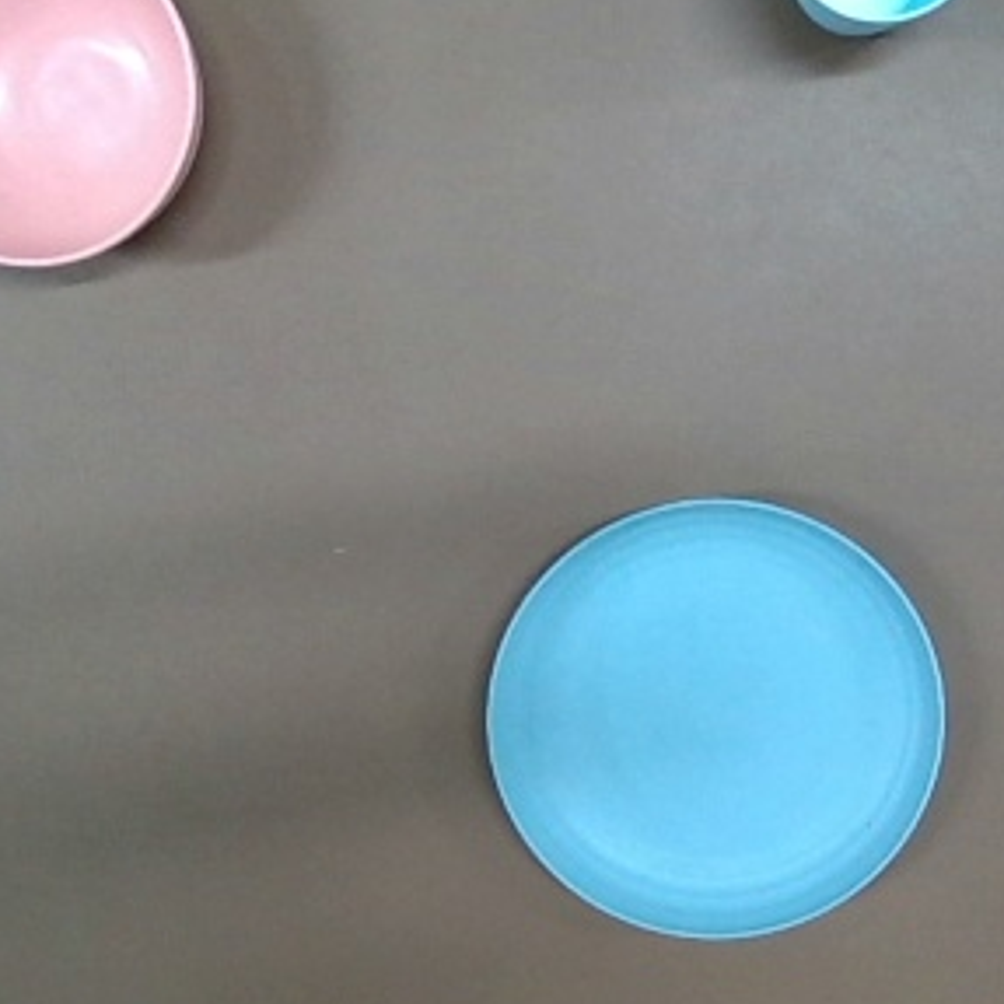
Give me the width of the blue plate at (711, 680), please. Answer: I'd estimate 20.2 centimetres.
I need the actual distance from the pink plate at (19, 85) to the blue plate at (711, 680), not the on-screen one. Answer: It comes to 38.8 centimetres.
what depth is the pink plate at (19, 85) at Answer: It's roughly 56.1 centimetres from the lens.
